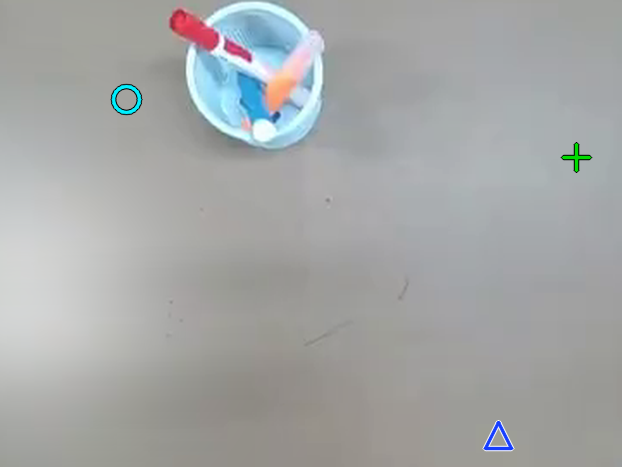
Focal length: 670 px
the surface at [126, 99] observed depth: 57.3 cm.
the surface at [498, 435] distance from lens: 55.6 cm.
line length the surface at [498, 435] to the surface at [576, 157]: 24.7 cm.
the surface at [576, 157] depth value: 54.3 cm.
